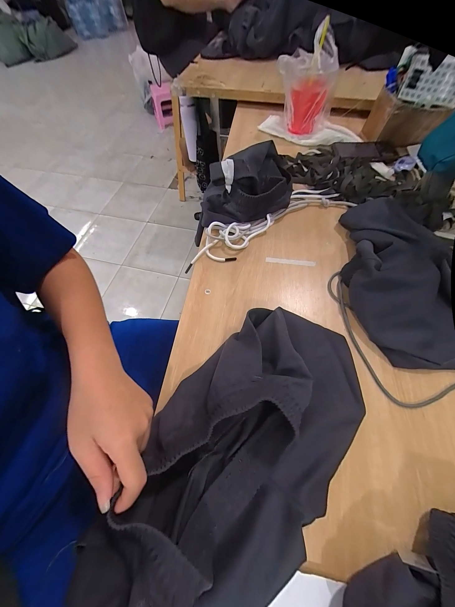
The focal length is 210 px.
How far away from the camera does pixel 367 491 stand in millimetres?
265

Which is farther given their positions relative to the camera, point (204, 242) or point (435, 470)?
point (204, 242)

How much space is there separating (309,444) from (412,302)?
263 mm

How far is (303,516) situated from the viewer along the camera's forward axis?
8.88 inches

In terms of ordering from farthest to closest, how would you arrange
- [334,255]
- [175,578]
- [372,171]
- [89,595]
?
1. [372,171]
2. [334,255]
3. [89,595]
4. [175,578]

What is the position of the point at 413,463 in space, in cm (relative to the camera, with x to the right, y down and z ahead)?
(23.8, 20.6, 27.4)

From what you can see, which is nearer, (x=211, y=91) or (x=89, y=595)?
(x=89, y=595)

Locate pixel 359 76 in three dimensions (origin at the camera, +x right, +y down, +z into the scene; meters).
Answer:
(0.437, -0.752, 0.707)

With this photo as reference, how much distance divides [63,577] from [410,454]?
0.458 metres

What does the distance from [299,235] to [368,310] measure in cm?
21.1

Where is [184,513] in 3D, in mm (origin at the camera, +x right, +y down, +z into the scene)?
(-48, 231, 235)

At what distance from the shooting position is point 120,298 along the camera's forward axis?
1371 millimetres

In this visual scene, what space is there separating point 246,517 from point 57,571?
9.70 inches

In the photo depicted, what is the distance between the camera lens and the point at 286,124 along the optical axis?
2.082 ft

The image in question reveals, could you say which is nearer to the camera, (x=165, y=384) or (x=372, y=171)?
(x=165, y=384)

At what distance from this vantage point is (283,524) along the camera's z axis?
0.225 meters

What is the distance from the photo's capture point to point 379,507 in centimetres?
25.7

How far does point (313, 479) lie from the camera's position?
9.73 inches

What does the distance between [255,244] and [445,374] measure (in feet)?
1.249

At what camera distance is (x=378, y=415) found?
0.980 ft

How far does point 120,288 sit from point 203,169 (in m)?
0.878

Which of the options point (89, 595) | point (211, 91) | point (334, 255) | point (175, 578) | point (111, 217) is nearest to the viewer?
point (175, 578)

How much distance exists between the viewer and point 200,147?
1002 mm
